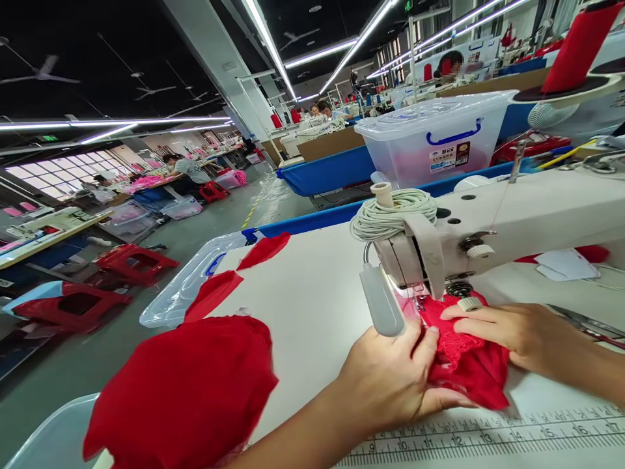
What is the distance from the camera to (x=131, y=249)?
98.87 inches

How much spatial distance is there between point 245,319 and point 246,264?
9.13 inches

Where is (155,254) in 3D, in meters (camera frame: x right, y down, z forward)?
(-1.936, 0.326, 2.867)

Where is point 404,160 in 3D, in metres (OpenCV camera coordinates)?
(0.328, -0.349, 0.696)

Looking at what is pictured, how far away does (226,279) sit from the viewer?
21.68 inches

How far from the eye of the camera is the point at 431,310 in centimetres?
28.7

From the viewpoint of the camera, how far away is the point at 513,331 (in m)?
0.175

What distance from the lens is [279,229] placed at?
0.768 m

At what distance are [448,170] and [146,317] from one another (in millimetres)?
1251

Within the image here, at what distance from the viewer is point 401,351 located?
212 millimetres

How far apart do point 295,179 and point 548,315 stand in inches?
63.22

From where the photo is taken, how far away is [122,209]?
5641mm

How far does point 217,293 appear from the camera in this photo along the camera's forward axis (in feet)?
1.686

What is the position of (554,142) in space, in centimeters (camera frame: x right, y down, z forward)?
(170.8, -86.8, 124.6)

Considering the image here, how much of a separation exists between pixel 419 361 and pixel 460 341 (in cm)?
5.4

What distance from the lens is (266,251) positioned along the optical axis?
23.47 inches

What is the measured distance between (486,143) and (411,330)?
84.2cm
